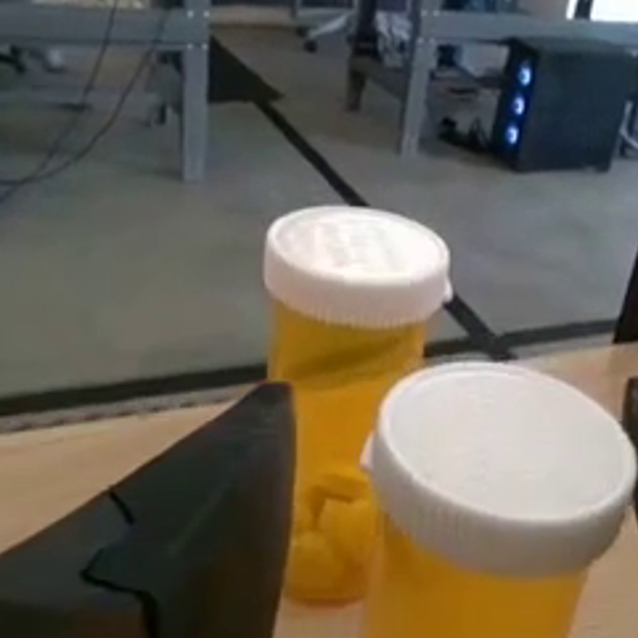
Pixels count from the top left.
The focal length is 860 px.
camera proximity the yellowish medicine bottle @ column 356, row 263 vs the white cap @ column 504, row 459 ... The white cap
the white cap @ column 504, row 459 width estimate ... 25 millimetres
